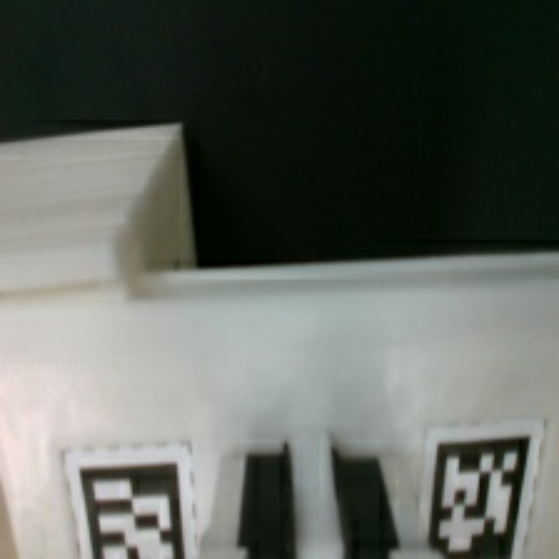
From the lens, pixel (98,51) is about 11.8 centimeters away.
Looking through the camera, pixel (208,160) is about 12.6 centimeters away.
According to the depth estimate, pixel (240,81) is 12.0 centimeters from the camera.
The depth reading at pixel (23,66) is 11.8 centimeters.
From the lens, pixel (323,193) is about 12.9 centimeters away.
